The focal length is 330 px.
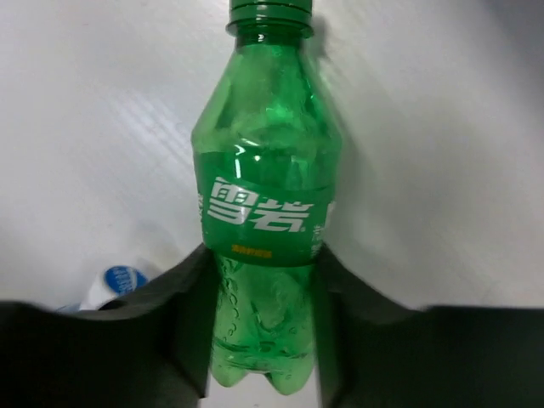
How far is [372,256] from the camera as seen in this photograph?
173 millimetres

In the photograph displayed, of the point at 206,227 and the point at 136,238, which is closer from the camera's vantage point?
the point at 206,227

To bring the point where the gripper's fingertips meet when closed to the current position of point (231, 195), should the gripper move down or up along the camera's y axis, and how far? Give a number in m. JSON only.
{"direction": "up", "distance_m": 0.021}

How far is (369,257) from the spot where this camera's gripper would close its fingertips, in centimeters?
5.9

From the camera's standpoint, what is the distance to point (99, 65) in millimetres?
170

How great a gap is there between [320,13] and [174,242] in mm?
140

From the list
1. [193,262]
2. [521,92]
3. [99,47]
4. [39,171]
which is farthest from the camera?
[39,171]

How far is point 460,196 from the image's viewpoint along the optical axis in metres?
0.157

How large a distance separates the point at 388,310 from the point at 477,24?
5.18 inches

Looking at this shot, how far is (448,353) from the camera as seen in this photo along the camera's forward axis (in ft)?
0.102

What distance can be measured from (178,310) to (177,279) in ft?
0.065

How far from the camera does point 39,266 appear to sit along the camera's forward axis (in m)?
0.215

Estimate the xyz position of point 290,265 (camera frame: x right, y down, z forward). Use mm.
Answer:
(4, 24, 123)

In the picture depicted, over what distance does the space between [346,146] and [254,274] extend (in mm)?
77

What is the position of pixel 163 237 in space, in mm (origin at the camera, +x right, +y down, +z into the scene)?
(-67, 21, 192)

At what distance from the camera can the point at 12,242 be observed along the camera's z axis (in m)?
0.213

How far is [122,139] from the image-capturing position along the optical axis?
17.9 cm

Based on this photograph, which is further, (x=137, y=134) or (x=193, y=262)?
(x=137, y=134)

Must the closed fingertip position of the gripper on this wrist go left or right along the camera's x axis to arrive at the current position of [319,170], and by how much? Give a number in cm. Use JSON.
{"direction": "right", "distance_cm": 1.9}

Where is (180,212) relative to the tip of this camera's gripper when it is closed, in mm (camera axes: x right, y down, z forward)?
(-49, -13, 36)

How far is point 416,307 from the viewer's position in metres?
0.176

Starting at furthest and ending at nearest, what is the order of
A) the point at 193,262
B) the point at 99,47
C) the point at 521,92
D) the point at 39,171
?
the point at 39,171
the point at 99,47
the point at 521,92
the point at 193,262

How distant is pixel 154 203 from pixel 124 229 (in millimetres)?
27

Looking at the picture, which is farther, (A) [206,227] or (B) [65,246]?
(B) [65,246]

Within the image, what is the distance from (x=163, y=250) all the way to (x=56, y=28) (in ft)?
0.421

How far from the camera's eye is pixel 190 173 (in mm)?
178

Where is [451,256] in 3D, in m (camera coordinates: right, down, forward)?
(0.086, 0.027, 0.165)
